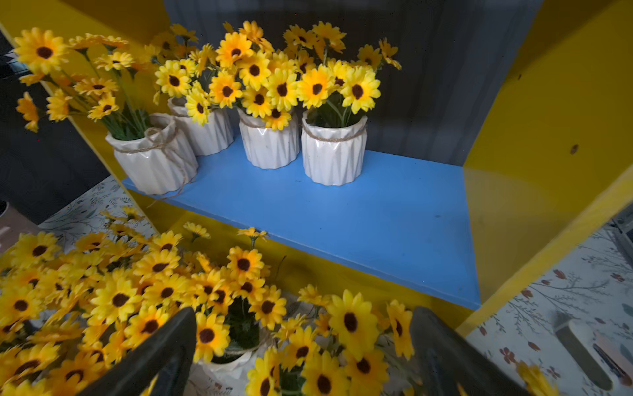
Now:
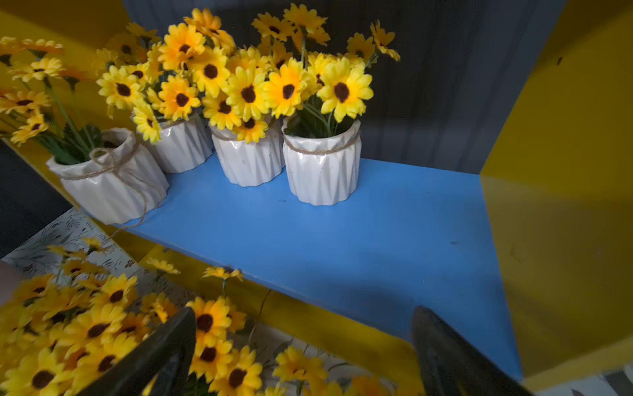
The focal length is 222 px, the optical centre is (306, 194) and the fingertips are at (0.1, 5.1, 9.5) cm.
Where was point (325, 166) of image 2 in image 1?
[338, 151]
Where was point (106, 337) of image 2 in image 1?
[169, 271]
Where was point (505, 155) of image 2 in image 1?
[482, 148]
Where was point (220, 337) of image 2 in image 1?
[256, 274]
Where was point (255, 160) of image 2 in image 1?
[276, 146]
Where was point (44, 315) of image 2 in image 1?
[110, 258]
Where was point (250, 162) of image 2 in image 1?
[272, 147]
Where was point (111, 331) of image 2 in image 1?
[171, 268]
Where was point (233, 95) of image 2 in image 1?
[272, 90]
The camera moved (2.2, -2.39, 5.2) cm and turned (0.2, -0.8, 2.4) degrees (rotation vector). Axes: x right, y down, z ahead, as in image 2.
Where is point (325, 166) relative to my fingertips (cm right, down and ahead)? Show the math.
Same point in image 1: (338, 151)
Lens distortion: small, but non-square pixels can throw off triangulation
Estimated depth: about 23.1 cm
Right of the camera: about 2.0 cm
Down from the camera: about -2.7 cm
Offset = (right, down, depth) - fingertips = (2.0, -2.7, 23.1) - (0.1, 5.1, 9.5) = (1.9, -7.8, 13.6) cm
Between the fingers? no
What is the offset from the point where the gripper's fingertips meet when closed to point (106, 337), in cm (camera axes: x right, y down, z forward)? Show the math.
Same point in image 1: (169, 271)
Lens distortion: small
Corrected for the turn = (169, 271) rotated by (-0.2, 0.8, -2.4) degrees = (176, 277)
Parallax in x = 176 - 106 = 70 px
Pixels from centre = 176 - 306 = -130 px
Depth = (focal length * move right - pixels from centre * move ahead) / parallax = (222 * 2.2 - (-130) * 5.2) / 70 = (488.4 - (-676)) / 70 = 1164.4 / 70 = 16.6 cm
Right of the camera: about -15.0 cm
Down from the camera: about 10.0 cm
Offset = (right, down, depth) - fingertips = (-15.0, 10.0, 16.6) - (0.1, 5.1, 9.5) = (-15.1, 4.9, 7.1) cm
Between the fingers? no
